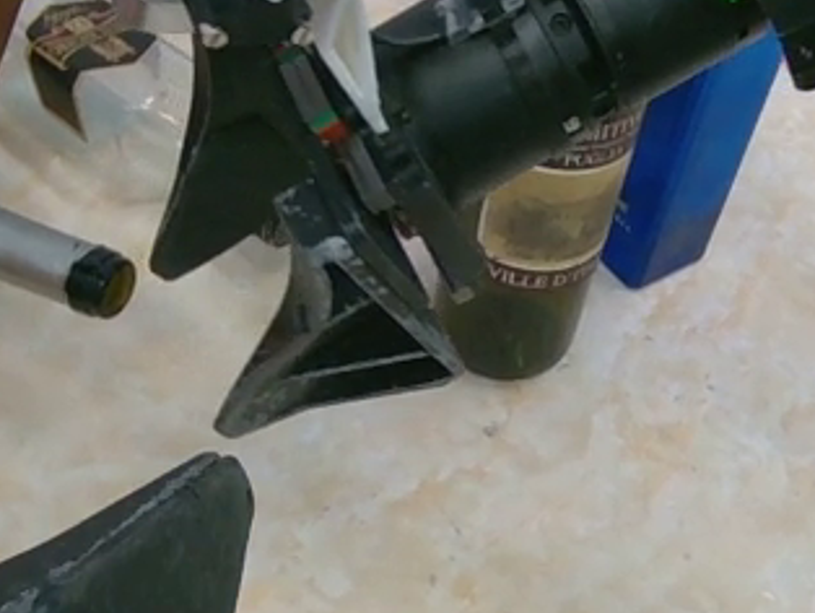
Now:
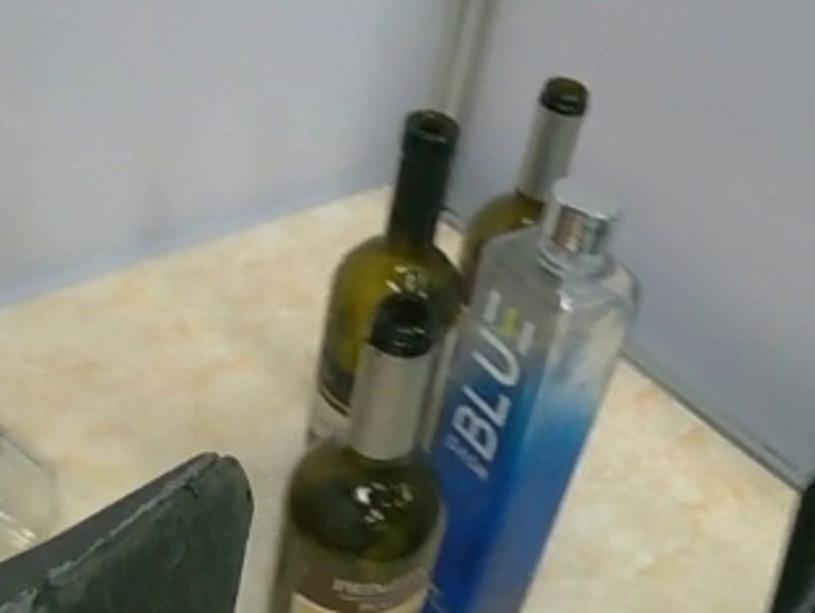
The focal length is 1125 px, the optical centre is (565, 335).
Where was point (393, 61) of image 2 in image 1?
out of view
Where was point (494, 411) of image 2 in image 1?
out of view
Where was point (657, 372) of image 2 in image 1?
out of view
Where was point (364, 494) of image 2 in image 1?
hidden
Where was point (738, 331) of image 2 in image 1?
out of view
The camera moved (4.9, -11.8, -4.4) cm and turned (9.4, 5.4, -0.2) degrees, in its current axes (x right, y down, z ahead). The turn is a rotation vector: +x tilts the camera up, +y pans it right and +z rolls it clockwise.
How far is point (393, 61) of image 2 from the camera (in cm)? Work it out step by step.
Same point in image 1: out of view, so can't triangulate
Depth by eye ≈ 99.7 cm
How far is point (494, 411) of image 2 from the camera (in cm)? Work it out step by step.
Same point in image 1: out of view, so can't triangulate
Depth by eye ≈ 56.0 cm
